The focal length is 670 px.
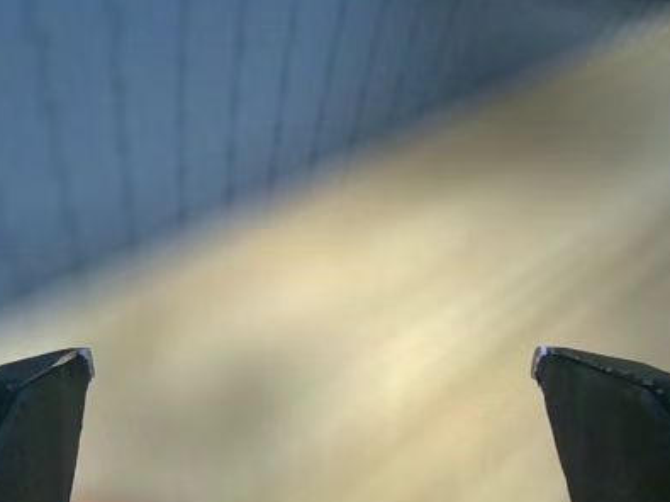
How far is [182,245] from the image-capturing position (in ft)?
0.92

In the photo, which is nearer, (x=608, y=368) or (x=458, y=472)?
(x=608, y=368)

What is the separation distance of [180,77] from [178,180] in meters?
0.05

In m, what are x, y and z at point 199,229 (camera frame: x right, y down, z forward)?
(-0.060, -0.009, 0.294)

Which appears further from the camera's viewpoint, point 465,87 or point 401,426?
point 465,87

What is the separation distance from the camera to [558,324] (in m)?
0.29

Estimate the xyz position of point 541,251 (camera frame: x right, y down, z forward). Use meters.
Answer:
(0.092, 0.001, 0.313)

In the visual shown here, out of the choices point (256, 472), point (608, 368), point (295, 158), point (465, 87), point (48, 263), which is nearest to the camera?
point (608, 368)

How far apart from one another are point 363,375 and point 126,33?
5.72 inches

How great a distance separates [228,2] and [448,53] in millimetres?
146

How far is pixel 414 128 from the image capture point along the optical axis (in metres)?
0.36

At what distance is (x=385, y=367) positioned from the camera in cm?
25.8

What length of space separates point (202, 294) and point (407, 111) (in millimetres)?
155

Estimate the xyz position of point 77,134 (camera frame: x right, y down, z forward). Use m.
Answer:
(-0.088, -0.040, 0.225)

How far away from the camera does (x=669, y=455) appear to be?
0.08 metres

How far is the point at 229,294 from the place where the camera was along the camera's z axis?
268mm

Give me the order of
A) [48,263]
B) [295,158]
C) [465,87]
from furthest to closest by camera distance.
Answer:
1. [465,87]
2. [295,158]
3. [48,263]

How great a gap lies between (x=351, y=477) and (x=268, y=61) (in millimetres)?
159

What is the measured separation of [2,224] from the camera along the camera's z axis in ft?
0.75

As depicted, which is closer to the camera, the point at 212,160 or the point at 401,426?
the point at 401,426

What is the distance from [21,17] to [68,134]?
0.153ft

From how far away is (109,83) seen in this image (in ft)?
0.72

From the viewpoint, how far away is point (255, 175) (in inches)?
12.12
